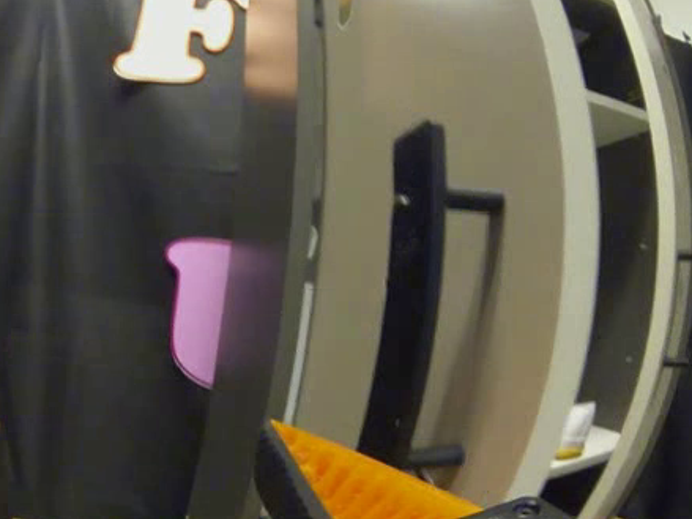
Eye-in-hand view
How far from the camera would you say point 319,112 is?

35.6 centimetres

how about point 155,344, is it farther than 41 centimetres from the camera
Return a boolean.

true

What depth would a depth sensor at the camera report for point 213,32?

85.3 centimetres

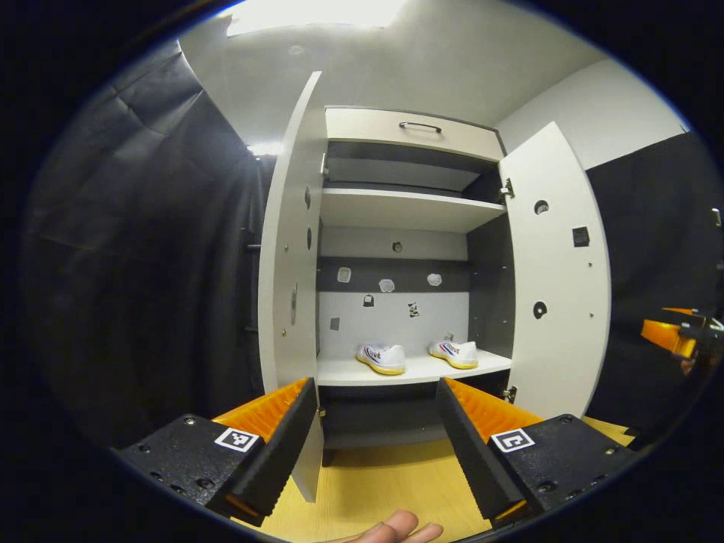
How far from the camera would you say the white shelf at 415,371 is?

46.7 centimetres

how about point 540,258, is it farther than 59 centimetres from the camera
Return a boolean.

false

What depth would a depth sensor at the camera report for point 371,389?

65.4 centimetres

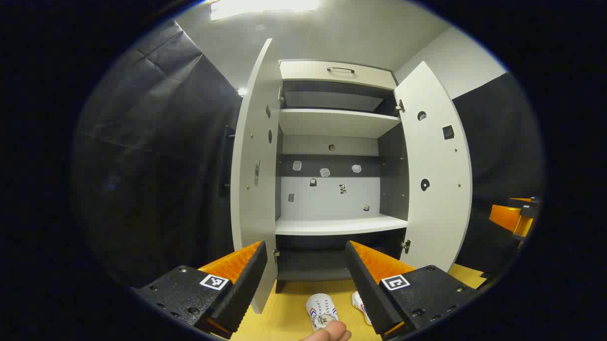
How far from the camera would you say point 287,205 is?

69.8 centimetres

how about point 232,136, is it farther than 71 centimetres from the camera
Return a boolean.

true

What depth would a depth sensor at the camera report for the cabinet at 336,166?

71.1 centimetres

